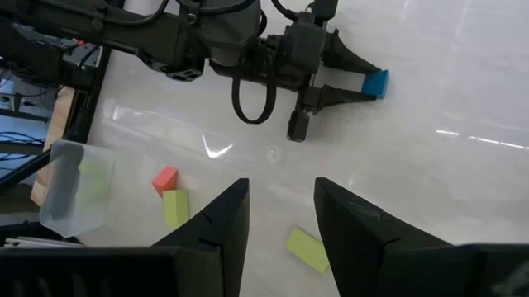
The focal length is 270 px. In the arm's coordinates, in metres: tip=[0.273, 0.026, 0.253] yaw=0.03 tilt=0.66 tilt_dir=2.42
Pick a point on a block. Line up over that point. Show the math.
Block: pixel (378, 82)
Going straight down, the gripper lands at: (374, 174)
Error right in the picture: about 0.009 m
Error up in the picture: about 0.114 m
Picture right, in the arm's axes = (cos(yaw), sin(yaw)) = (cos(0.03), sin(0.03)) = (1.000, 0.030)
Picture up, in the arm's axes = (-sin(yaw), cos(yaw)) = (-0.030, 1.000)
Move = error right * picture right + error up * picture up = 0.009 * (1.000, 0.030) + 0.114 * (-0.030, 1.000) = (0.006, 0.114) m
Goal = tip + move = (0.273, 0.026) + (0.006, 0.114) = (0.279, 0.140) m
Distance to move = sqrt(0.006^2 + 0.114^2) = 0.114 m
Lined up before the move (within 0.02 m)? 0.114 >= 0.02, so no
